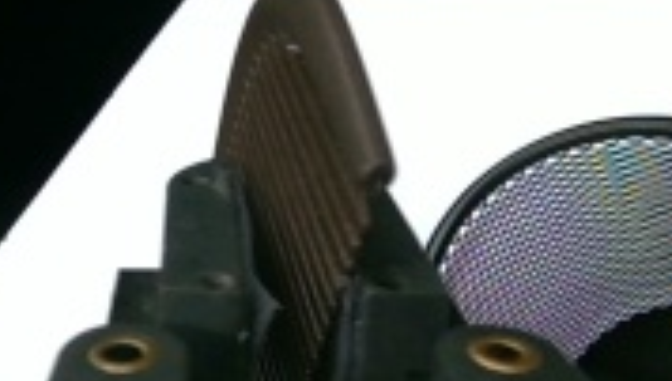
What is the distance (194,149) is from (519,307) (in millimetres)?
271

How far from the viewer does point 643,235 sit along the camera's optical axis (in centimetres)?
24.9

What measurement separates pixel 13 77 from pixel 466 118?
1.012 m

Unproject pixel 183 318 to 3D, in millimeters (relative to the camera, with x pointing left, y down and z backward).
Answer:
(15, 12, -78)

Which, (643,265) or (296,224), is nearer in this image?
(296,224)

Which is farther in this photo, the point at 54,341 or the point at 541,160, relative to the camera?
the point at 54,341

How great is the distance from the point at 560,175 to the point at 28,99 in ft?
3.796

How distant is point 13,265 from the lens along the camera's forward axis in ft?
1.661

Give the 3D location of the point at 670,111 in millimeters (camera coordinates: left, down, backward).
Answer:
(-122, -30, -330)

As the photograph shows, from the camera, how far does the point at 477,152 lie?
36.6cm

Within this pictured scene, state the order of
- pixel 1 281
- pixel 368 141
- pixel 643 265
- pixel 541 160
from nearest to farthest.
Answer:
1. pixel 368 141
2. pixel 541 160
3. pixel 643 265
4. pixel 1 281

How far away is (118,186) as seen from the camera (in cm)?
49.5

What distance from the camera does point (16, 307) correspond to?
0.480 metres

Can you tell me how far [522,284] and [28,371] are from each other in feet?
0.992

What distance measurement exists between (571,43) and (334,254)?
0.317 metres

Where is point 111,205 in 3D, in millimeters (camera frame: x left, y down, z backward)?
(137, 9, -488)

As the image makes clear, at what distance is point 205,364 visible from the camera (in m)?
0.078

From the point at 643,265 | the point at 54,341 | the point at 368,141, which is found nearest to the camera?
the point at 368,141

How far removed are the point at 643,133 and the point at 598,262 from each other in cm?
5.8

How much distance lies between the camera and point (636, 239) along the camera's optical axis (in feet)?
0.820

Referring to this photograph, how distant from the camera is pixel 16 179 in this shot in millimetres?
1251

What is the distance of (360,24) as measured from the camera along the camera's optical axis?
462 mm

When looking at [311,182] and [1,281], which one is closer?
[311,182]
